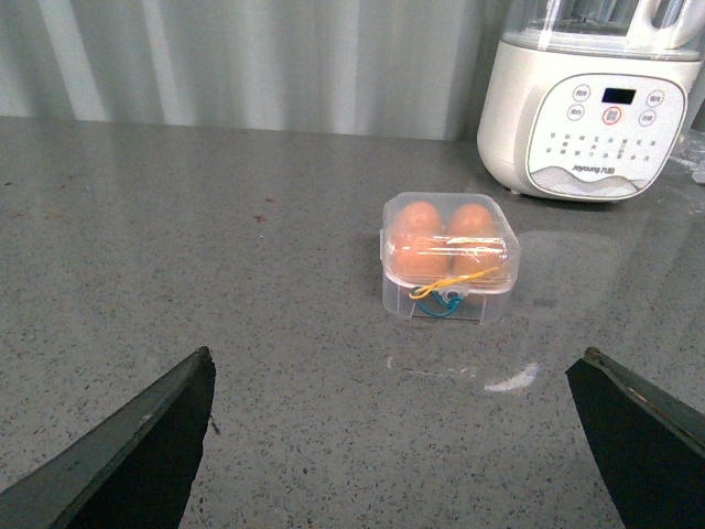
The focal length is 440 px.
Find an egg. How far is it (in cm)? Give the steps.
Location: (420, 258)
Opposite edges: (391, 260), (449, 260)
Apparent size = 449 - 391 = 58 px
True size ≈ 4.1 cm
Depth = focal length × true size / apparent size = 440 × 4.1 / 58 = 31.1 cm
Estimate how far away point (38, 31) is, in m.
0.679
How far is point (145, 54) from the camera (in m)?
0.695
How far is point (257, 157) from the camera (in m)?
0.637
